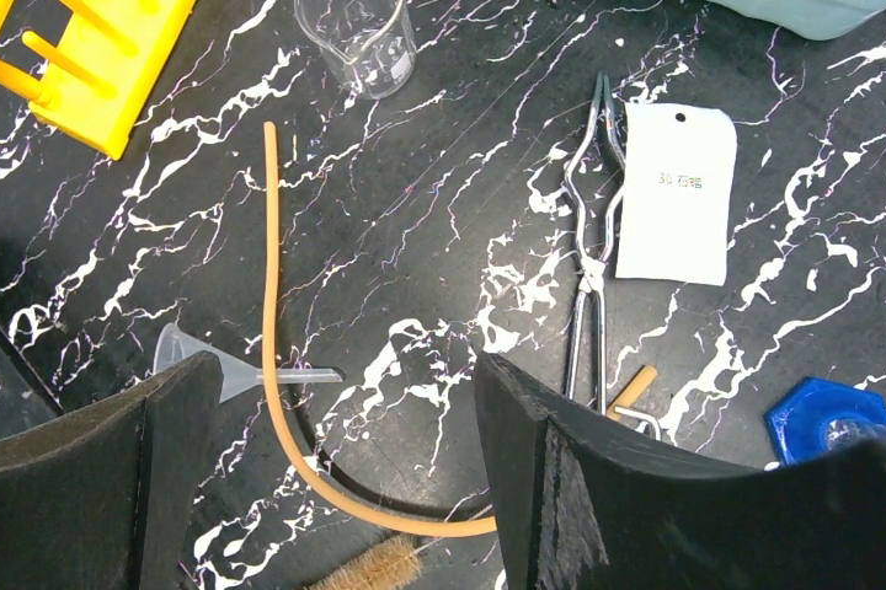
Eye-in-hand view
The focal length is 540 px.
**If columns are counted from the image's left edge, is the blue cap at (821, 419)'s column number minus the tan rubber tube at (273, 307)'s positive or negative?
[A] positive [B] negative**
[A] positive

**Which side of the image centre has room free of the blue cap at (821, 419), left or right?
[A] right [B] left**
[B] left

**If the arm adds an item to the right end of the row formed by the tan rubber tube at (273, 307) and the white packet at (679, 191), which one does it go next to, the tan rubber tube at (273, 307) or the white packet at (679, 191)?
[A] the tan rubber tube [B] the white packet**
[B] the white packet

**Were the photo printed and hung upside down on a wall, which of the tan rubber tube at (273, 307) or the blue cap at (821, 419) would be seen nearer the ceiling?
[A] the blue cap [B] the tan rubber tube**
[A] the blue cap

